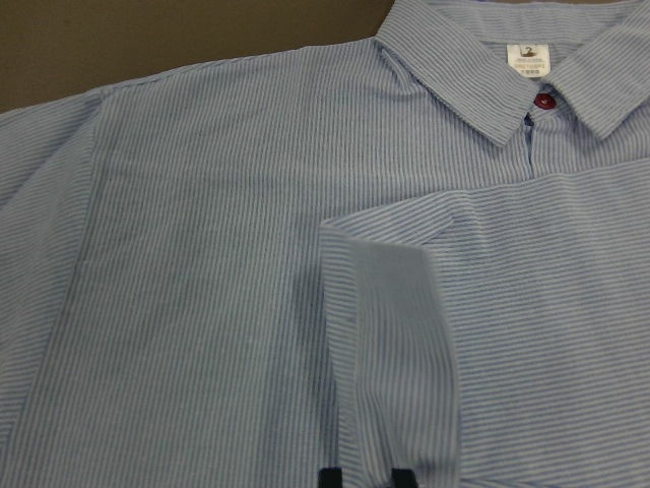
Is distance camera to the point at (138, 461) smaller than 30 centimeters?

yes

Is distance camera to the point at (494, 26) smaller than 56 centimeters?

yes

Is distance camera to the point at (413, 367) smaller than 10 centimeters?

no

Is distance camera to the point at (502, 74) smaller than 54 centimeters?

yes

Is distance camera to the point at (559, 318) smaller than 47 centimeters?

yes

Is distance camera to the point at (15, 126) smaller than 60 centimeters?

yes

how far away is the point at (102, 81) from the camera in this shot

29.6 centimeters

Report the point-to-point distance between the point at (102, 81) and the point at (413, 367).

25.6 centimeters

